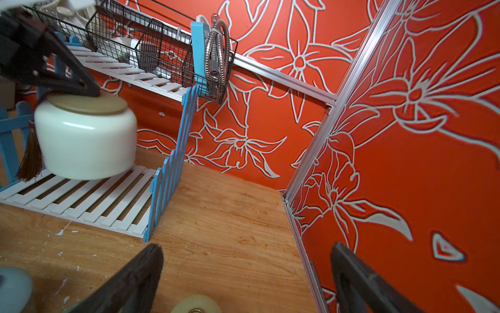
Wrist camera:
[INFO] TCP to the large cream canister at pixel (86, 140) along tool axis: 0.185 meters
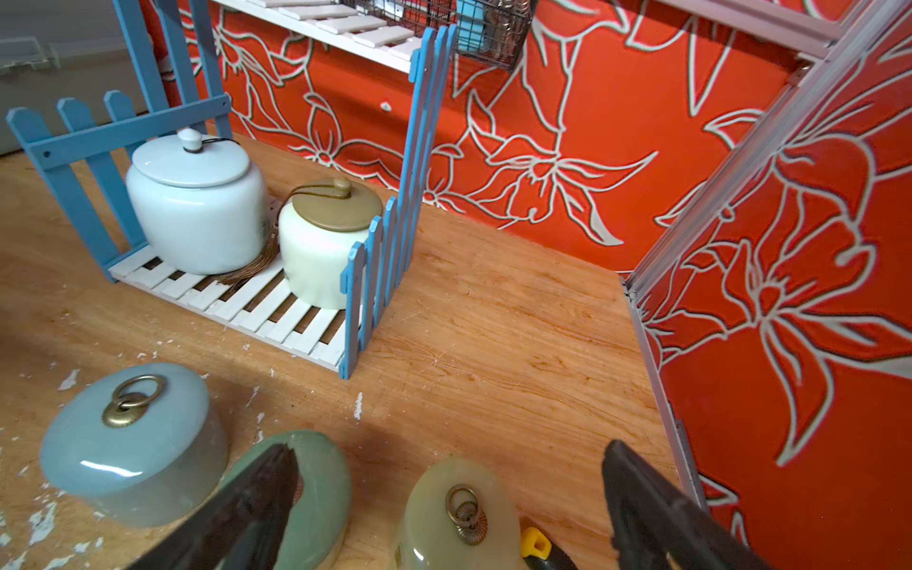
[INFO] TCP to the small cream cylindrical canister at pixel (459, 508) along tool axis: 0.066 meters
